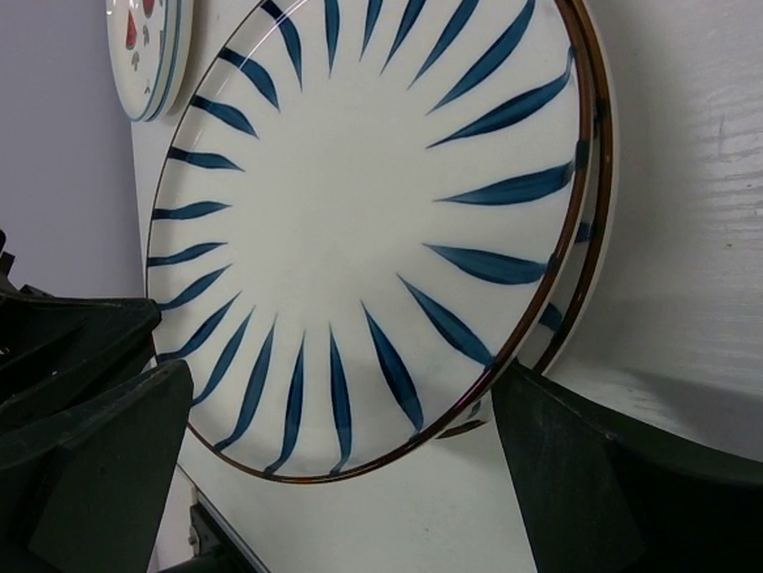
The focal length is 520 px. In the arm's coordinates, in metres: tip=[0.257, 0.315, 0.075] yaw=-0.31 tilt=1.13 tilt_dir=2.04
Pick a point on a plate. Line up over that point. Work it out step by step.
Plate: pixel (367, 205)
Spot straight below the gripper: (416, 357)
Gap right in the picture ~ -0.039 m
Gap up in the picture ~ 0.049 m
Picture right, in the arm's axes = (cos(yaw), sin(yaw)) = (cos(-0.31), sin(-0.31)) = (0.952, -0.305)
Picture up, in the arm's axes = (-sin(yaw), cos(yaw)) = (0.305, 0.952)
Move = gap right * picture right + gap up * picture up = -0.039 * (0.952, -0.305) + 0.049 * (0.305, 0.952) = (-0.022, 0.059) m
New position = tip + move = (0.257, 0.315) + (-0.022, 0.059) = (0.235, 0.374) m
Distance to move = sqrt((-0.022)**2 + 0.059**2) = 0.063 m
Already lined up (within 0.02 m)? 0.063 >= 0.02, so no
